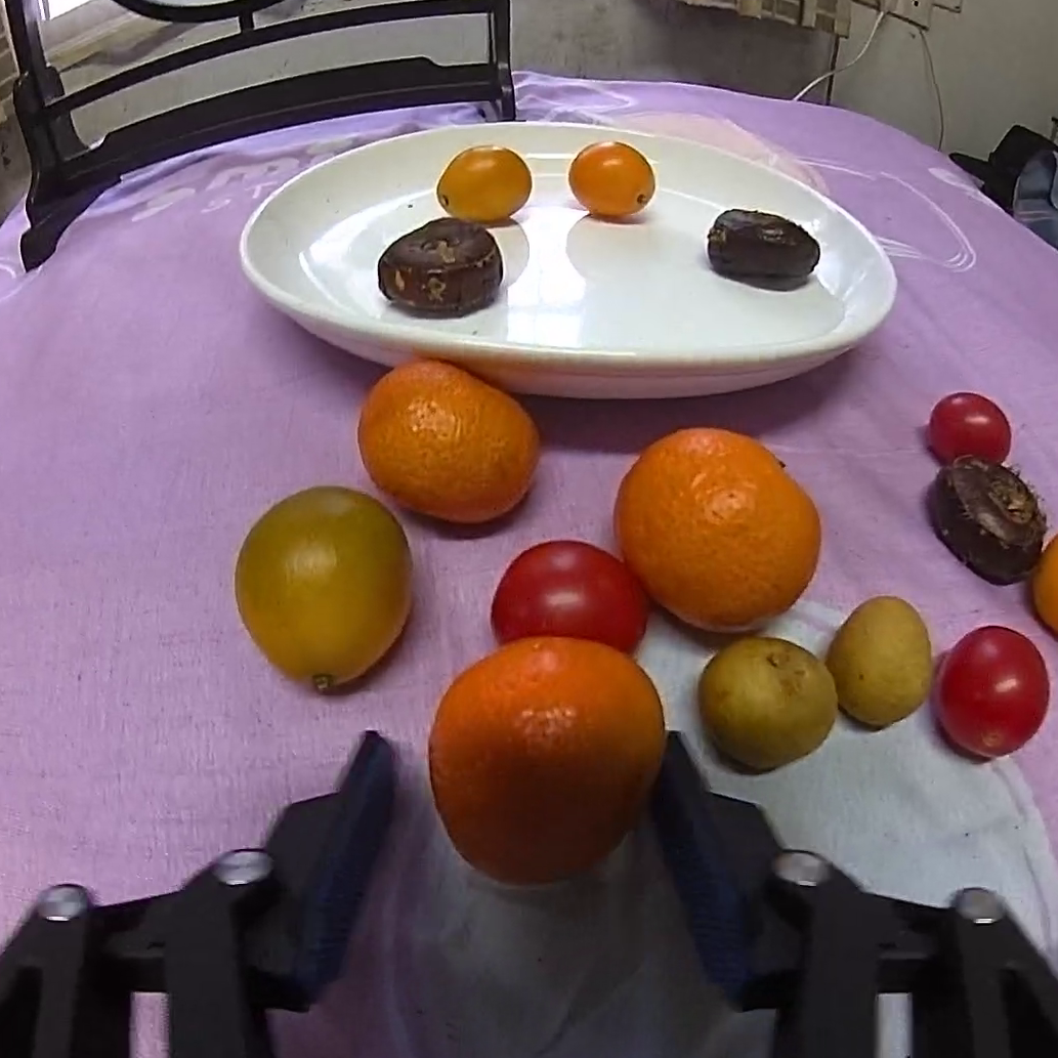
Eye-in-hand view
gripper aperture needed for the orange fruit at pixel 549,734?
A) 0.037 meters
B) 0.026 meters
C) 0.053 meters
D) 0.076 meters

A)

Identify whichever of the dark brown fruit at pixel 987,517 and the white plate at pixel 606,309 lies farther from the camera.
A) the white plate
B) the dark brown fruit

A)

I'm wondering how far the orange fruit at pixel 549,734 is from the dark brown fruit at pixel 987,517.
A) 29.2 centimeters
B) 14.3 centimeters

B)

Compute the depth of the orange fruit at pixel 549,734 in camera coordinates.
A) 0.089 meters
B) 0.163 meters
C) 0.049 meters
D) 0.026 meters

A)

